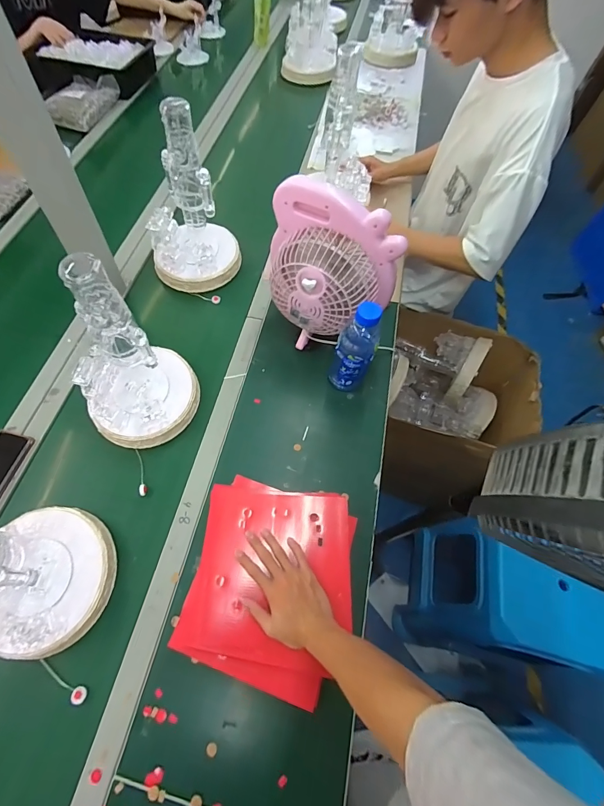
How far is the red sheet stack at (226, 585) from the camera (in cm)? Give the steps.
Edges: (336, 493), (277, 698)
Physical span ≈ 33.4 cm
Span in the image = √((336 - 277)² + (698 - 493)²) = 213 px
Focal length ≈ 360 px
Depth = focal length × physical span / span in the image = 360 × 33.4 / 213 = 56.5 cm
